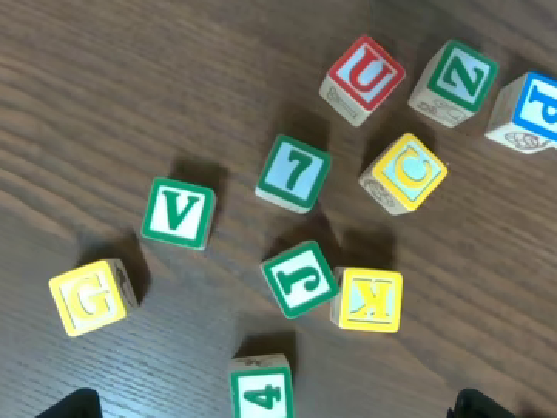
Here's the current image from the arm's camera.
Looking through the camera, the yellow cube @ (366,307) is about 0.249 m away.
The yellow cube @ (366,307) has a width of 0.032 m.
